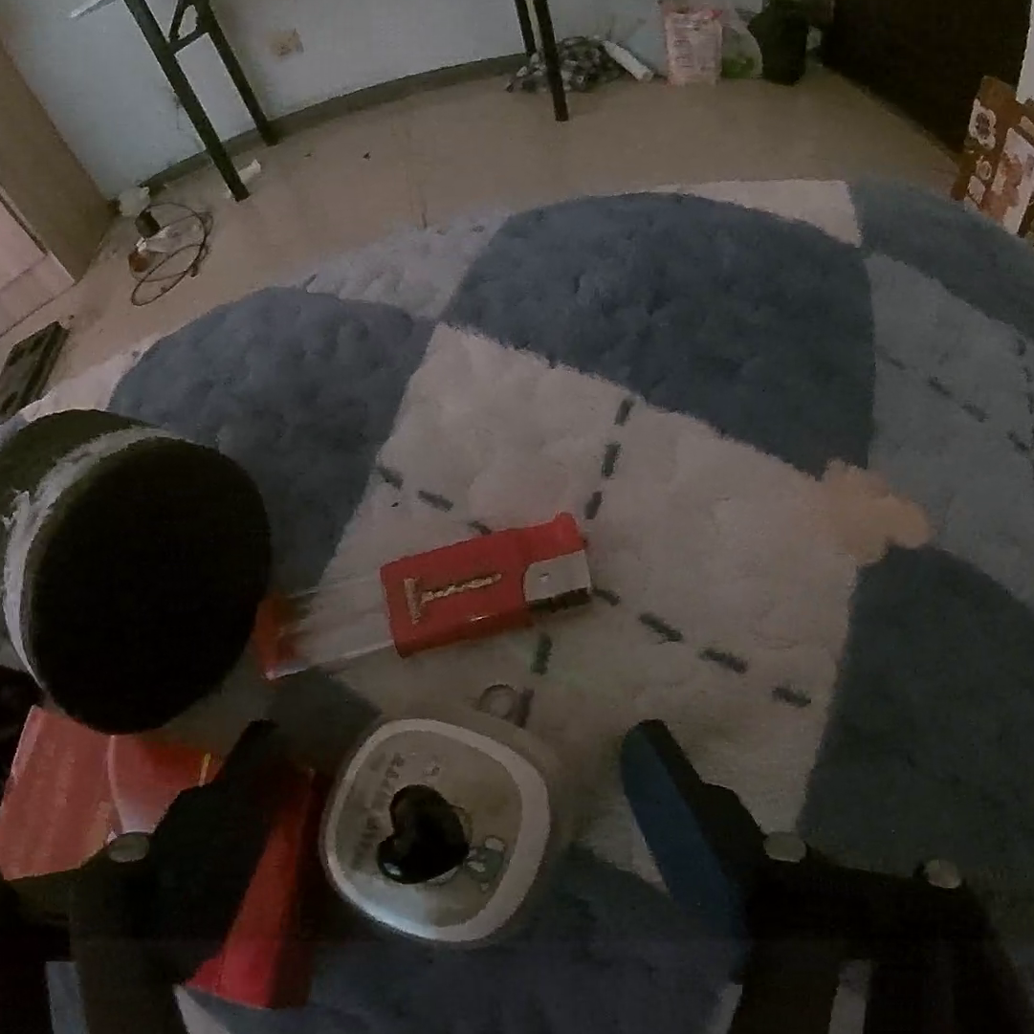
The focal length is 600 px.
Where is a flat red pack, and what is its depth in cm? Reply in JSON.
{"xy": [487, 583], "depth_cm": 15.7}
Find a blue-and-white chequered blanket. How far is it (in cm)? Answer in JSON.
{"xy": [736, 354], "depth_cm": 17.4}
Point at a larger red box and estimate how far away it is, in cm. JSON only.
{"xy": [66, 784], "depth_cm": 14.8}
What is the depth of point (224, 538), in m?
0.162
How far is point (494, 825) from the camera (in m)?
0.118
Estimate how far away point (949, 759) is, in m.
0.114
